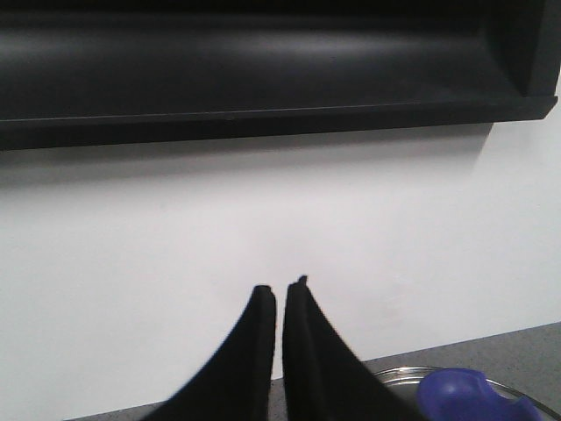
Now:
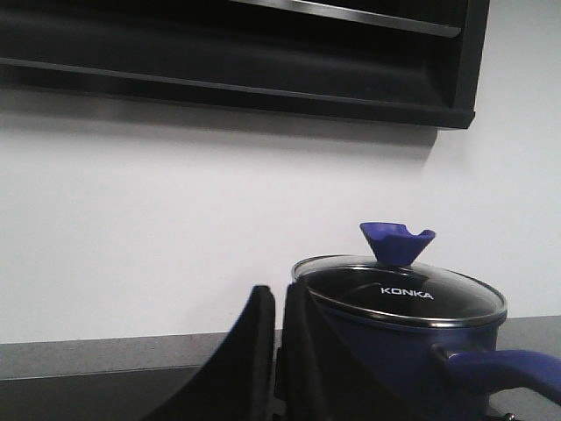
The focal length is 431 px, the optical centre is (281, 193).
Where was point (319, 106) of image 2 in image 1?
[334, 121]
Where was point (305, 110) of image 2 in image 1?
[315, 130]
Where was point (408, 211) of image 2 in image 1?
[455, 220]
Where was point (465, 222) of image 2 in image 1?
[526, 222]
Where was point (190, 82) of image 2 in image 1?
[141, 118]
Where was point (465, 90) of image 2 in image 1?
[544, 68]
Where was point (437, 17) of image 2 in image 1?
out of view
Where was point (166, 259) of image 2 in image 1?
[153, 320]
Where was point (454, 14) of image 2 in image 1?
out of view
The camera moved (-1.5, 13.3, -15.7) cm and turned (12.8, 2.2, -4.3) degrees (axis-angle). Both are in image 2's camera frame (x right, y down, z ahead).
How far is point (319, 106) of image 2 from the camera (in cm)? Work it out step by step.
Same point in image 1: (334, 121)
Lens distortion: small
Corrected for the turn = (334, 121) rotated by (-12.8, -2.2, 4.3) degrees = (318, 221)
Disparity in y = 221 - 106 = 115 px
Pixels from centre = 221 - 193 = 28 px
Depth = (focal length · move down - pixels from centre · move ahead) / disparity = (431 · 13.3 - 28 · (-15.7)) / 115 = (5732.3 - (-439.6)) / 115 = 6171.9 / 115 = 53.7 cm
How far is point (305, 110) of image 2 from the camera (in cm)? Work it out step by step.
Same point in image 1: (315, 130)
Lens distortion: small
Corrected for the turn = (315, 130) rotated by (-12.8, -2.2, 4.3) degrees = (299, 229)
Disparity in y = 229 - 110 = 119 px
Pixels from centre = 229 - 193 = 36 px
Depth = (focal length · move down - pixels from centre · move ahead) / disparity = (431 · 13.3 - 36 · (-15.7)) / 119 = (5732.3 - (-565.2)) / 119 = 6297.5 / 119 = 52.9 cm
